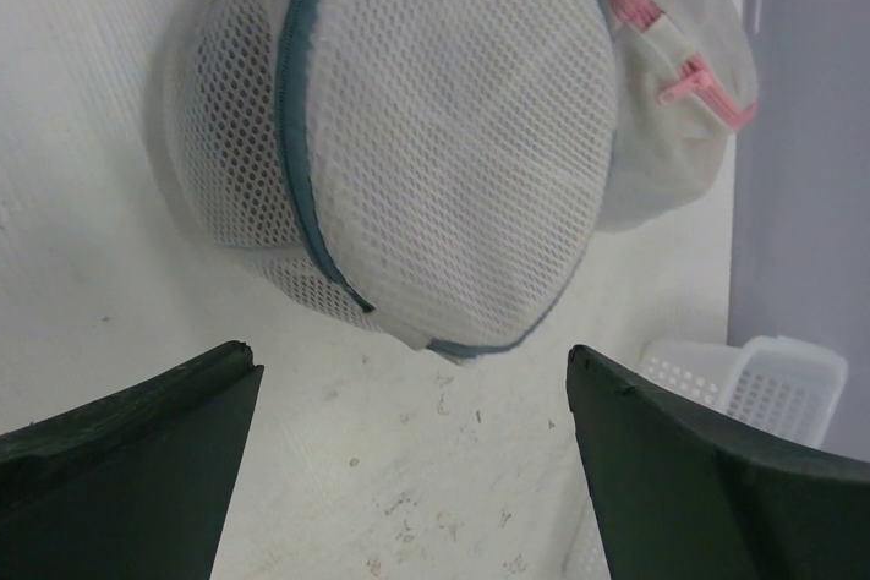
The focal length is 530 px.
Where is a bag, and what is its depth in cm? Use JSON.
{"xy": [392, 120], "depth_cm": 16.1}
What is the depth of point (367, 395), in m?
0.364
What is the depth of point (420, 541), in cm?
43.1
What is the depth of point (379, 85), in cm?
15.7
